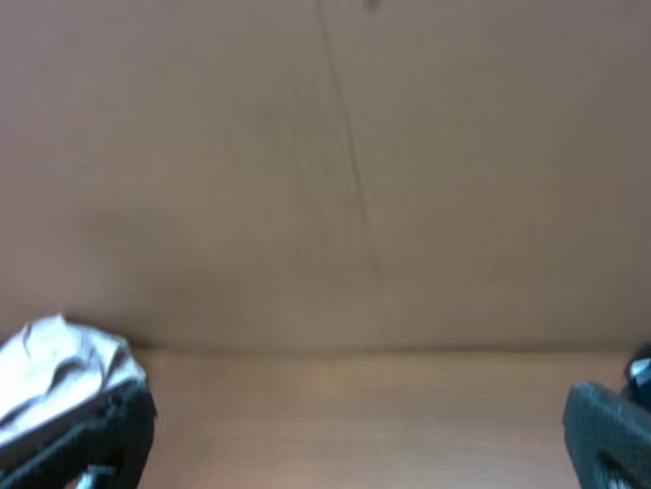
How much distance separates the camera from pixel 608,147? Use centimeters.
44.4 centimeters
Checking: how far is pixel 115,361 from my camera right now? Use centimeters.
76.9 centimeters
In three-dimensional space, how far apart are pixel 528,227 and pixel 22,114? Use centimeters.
63.4 centimeters
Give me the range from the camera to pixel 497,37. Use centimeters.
39.5 centimeters
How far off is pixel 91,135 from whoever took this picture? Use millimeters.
557 millimeters
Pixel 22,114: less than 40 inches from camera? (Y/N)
Y
